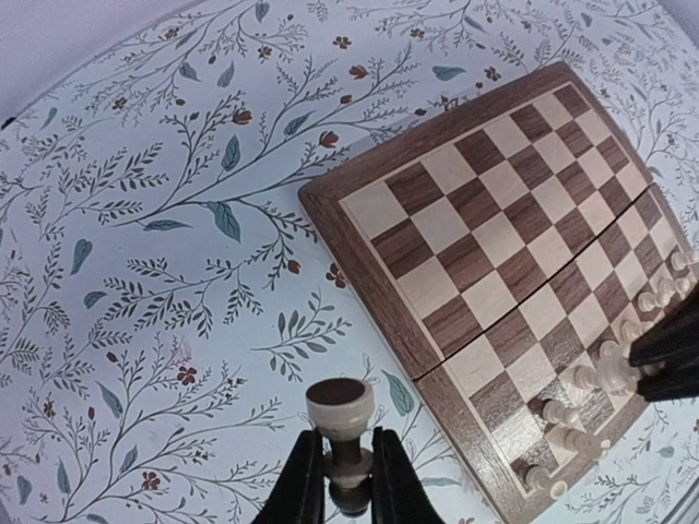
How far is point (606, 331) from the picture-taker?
0.23m

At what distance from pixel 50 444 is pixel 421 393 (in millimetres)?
297

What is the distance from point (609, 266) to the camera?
237 mm

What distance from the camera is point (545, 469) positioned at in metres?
0.20

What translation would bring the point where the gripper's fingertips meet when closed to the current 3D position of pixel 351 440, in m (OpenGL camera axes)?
(0.001, 0.007, 0.010)

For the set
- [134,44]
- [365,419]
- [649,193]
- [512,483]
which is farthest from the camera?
[134,44]

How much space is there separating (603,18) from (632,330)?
1.364 feet

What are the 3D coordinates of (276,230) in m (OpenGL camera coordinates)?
(-0.049, 0.019, -0.258)

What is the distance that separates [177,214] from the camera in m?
0.26

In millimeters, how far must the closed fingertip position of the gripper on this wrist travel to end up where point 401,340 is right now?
130

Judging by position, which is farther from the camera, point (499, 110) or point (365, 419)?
point (499, 110)

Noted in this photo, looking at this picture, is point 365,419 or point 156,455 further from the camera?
point 156,455

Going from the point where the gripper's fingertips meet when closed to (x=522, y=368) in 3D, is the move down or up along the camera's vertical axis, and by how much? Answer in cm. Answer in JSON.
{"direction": "down", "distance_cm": 2.1}

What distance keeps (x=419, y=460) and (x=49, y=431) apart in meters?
0.29

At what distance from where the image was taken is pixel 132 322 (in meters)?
0.24

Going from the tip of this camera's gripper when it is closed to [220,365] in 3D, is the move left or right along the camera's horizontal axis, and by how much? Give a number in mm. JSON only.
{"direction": "left", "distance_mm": 87}

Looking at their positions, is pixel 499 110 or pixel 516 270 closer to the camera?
pixel 516 270

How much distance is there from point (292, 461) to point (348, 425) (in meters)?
0.02

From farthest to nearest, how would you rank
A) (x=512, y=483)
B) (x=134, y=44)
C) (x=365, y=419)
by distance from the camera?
1. (x=134, y=44)
2. (x=512, y=483)
3. (x=365, y=419)

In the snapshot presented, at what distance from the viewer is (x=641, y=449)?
0.23 metres

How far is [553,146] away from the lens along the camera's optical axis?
257 millimetres

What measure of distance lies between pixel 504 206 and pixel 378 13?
23.0 cm

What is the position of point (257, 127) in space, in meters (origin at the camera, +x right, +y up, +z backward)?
(-0.071, 0.103, -0.276)

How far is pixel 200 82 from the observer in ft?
0.94

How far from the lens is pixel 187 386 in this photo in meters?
0.23

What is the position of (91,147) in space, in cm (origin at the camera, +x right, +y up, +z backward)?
(-22.8, 9.8, -26.9)

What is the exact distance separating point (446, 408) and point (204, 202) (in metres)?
0.22
